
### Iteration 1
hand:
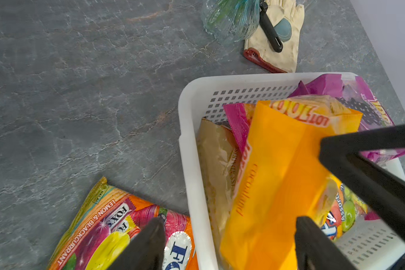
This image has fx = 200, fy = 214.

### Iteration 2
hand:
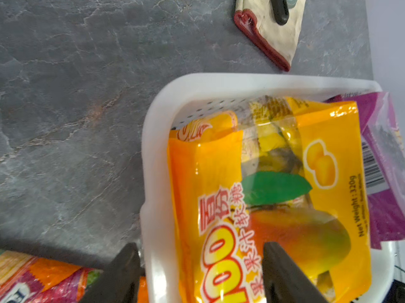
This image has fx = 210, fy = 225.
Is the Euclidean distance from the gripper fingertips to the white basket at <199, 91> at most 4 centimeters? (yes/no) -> no
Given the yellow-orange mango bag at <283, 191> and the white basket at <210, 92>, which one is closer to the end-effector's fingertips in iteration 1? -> yellow-orange mango bag
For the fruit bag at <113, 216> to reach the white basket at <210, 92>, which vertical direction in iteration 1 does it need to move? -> up
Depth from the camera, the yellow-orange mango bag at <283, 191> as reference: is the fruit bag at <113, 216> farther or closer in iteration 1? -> farther
